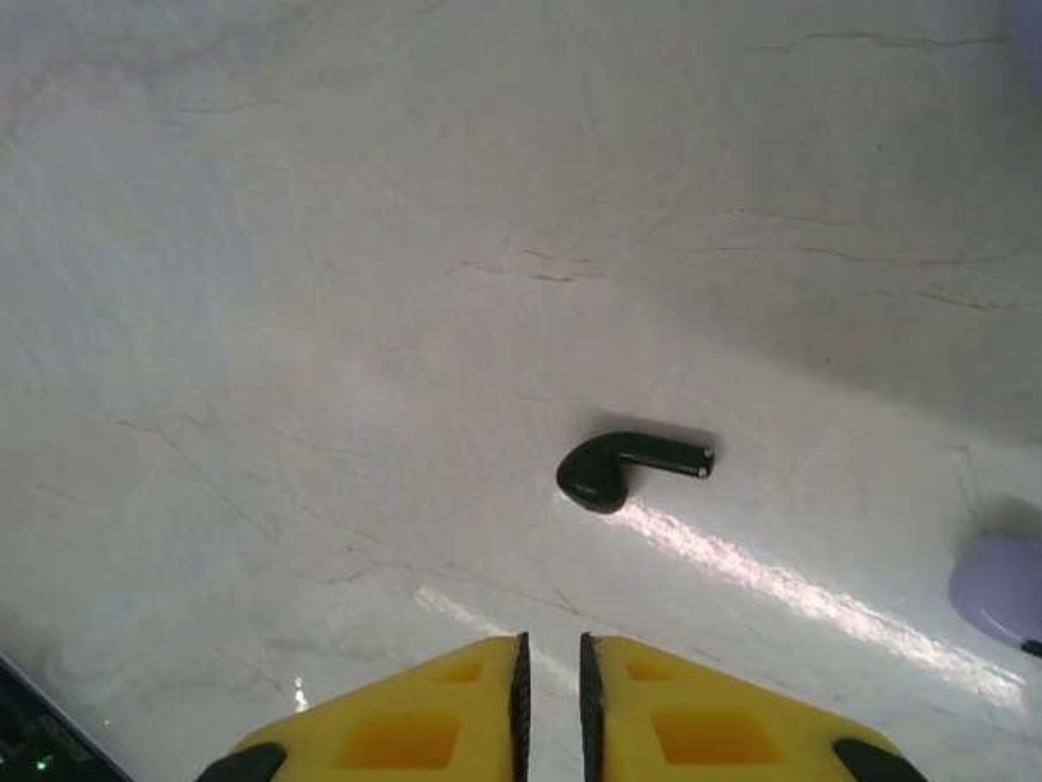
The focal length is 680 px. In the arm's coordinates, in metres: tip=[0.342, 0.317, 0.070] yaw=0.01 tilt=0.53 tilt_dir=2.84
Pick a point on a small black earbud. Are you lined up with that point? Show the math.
Small black earbud: pixel (591, 477)
Going straight down, the gripper lands at: (687, 510)
Error right in the image ~ -0.018 m
Error up in the image ~ 0.007 m
Image right, in the arm's axes = (cos(yaw), sin(yaw)) = (cos(0.01), sin(0.01)) = (1.000, 0.010)
Image up, in the arm's axes = (-sin(yaw), cos(yaw)) = (-0.010, 1.000)
Move = error right * image right + error up * image up = -0.018 * (1.000, 0.010) + 0.007 * (-0.010, 1.000) = (-0.018, 0.007) m
Target = tip + move = (0.342, 0.317) + (-0.018, 0.007) = (0.324, 0.324) m
Distance to move = sqrt((-0.018)**2 + 0.007**2) = 0.019 m
Lined up (within 0.02 m)? 0.019 < 0.02, so yes
